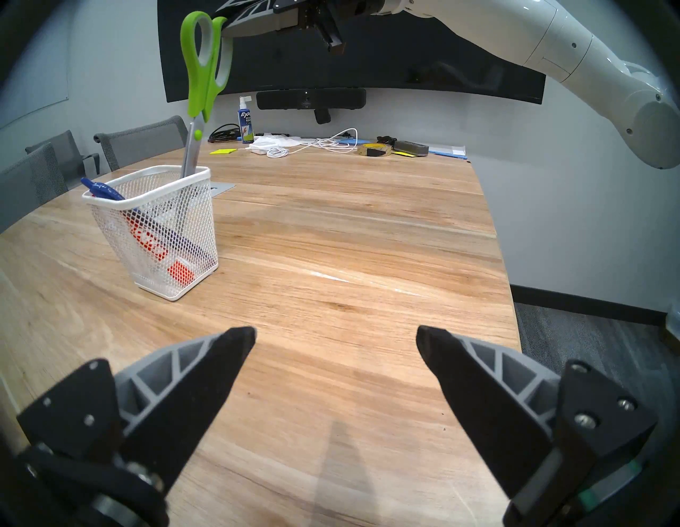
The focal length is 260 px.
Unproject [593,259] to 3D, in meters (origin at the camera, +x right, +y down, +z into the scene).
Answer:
(1.259, -0.012, 1.066)

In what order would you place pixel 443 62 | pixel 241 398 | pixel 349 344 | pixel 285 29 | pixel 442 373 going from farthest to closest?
1. pixel 443 62
2. pixel 285 29
3. pixel 349 344
4. pixel 241 398
5. pixel 442 373

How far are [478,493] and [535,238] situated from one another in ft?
4.377

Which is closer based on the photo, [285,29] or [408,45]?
[285,29]

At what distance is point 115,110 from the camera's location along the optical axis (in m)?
1.384

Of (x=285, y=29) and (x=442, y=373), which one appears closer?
(x=442, y=373)

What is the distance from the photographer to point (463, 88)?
0.803 m

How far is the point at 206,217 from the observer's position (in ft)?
0.816

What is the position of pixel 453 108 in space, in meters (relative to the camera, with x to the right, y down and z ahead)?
(0.455, -0.608, 0.952)

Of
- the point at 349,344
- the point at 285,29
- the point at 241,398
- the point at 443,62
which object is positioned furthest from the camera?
the point at 443,62

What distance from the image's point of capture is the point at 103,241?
34.4 cm

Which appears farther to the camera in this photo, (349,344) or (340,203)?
(340,203)

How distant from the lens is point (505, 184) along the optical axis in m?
1.037

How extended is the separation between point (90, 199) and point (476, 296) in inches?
14.43

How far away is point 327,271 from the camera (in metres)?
0.285

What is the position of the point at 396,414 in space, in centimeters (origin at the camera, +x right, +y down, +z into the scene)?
(3.7, 9.8, 15.8)

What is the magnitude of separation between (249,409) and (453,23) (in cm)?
41.1

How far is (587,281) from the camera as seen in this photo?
3.716 ft

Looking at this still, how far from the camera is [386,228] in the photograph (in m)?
0.377

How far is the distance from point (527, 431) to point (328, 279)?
230 millimetres

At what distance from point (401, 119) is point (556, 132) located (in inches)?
24.80

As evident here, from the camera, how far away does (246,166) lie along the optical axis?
2.272ft

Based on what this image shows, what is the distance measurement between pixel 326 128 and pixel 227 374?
124.5 cm
